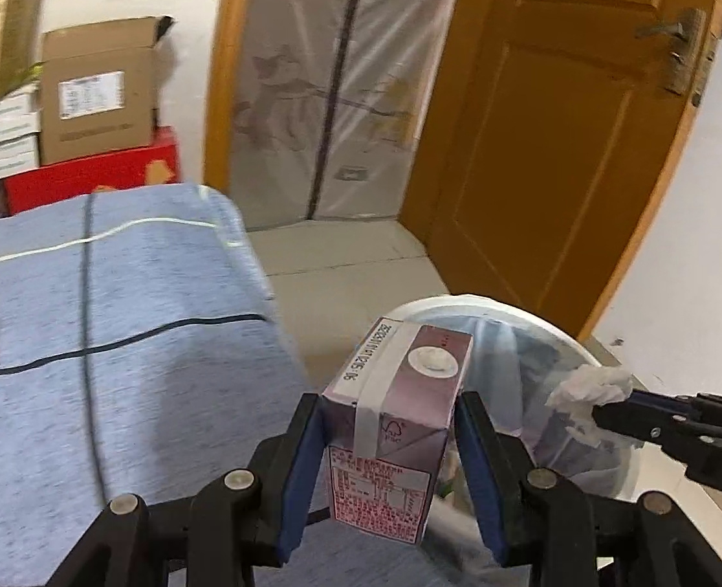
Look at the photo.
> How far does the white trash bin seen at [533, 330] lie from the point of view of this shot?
366 mm from the camera.
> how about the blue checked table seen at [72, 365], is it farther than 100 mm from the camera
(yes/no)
yes
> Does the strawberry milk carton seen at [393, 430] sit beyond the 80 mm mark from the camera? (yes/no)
yes
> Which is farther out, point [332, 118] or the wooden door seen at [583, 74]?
Looks like point [332, 118].
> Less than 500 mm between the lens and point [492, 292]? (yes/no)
no
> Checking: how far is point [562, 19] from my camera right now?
The depth is 711 mm.
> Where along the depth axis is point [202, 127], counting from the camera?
About 876 mm.
